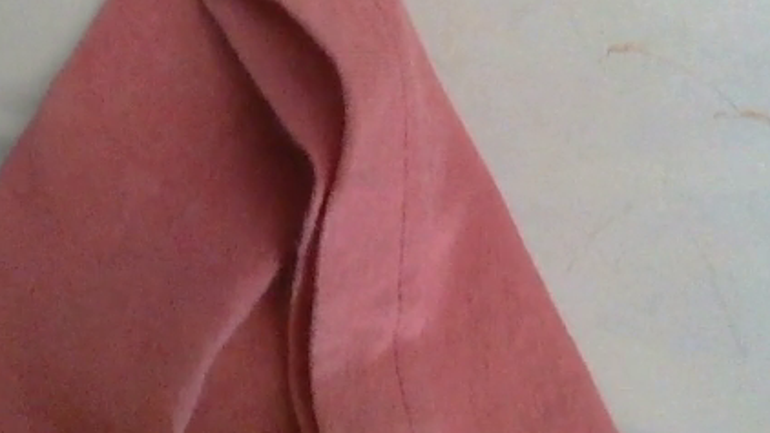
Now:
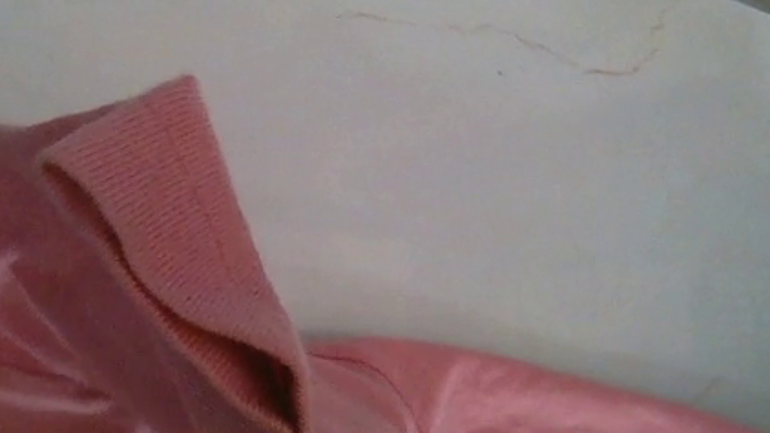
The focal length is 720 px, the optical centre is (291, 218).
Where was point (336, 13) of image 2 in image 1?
[713, 109]
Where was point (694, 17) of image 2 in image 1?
out of view
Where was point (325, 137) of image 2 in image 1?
[667, 335]
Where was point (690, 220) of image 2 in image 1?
out of view
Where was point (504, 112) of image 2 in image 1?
out of view
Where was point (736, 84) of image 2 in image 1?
out of view
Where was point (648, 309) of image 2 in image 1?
out of view
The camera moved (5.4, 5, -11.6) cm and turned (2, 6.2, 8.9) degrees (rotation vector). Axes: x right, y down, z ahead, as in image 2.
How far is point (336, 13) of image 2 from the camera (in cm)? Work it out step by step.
In image 1: (713, 109)
Lens distortion: small
With the camera's turn undone = (713, 109) rotated by (-2, -6.2, -8.9) degrees = (594, 85)
Shift in x = 594 - 336 = 258 px
Pixels from centre = 594 - 291 = 303 px
Depth = (focal length · move right - pixels from centre · move ahead) / shift = (720 · 5.4 - 303 · (-11.6)) / 258 = (3888 - (-3514.8)) / 258 = 7402.8 / 258 = 28.7 cm
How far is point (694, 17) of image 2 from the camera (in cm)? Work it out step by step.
In image 1: out of view, so can't triangulate
Depth ≈ 39.6 cm
